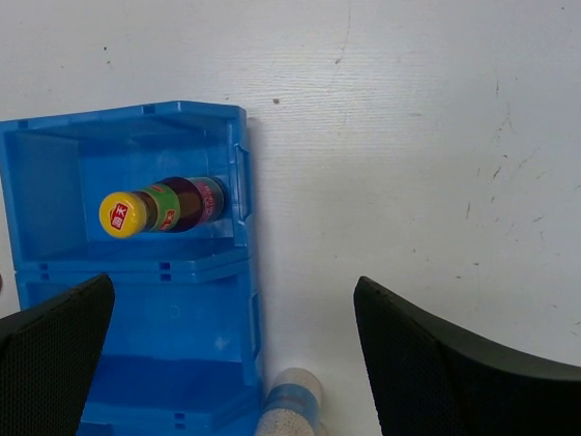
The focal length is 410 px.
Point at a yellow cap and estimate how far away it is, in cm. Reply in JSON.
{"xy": [123, 214], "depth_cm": 28.6}
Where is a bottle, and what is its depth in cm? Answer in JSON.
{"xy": [174, 204], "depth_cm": 33.7}
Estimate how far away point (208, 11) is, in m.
0.44
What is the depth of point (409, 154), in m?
0.41
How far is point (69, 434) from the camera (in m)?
0.12
